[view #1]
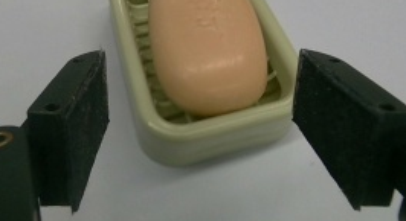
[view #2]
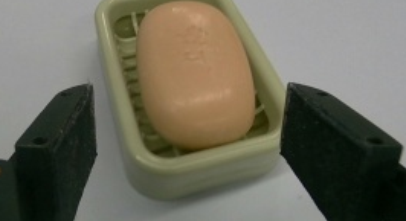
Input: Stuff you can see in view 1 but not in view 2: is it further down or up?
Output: down
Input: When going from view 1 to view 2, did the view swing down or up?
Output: up
